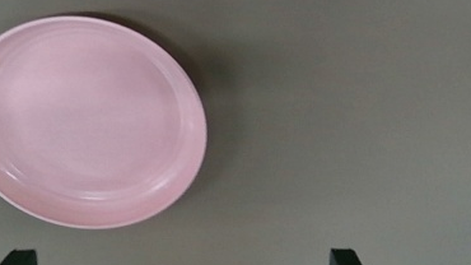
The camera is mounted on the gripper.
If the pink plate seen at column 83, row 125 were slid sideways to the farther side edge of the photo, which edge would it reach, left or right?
Right.
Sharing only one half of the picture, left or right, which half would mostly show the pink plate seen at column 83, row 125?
Left.
